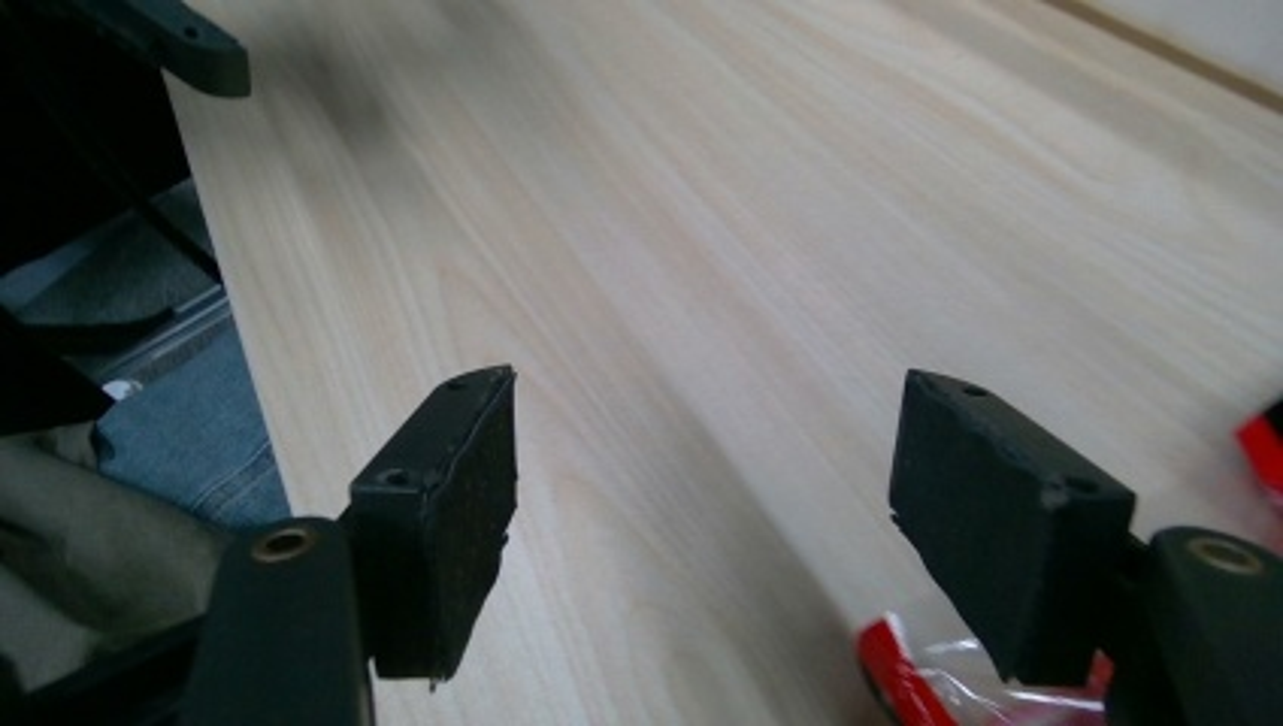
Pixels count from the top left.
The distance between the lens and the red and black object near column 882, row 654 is 12.4 cm.
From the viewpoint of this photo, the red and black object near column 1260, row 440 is 12.7 cm away.
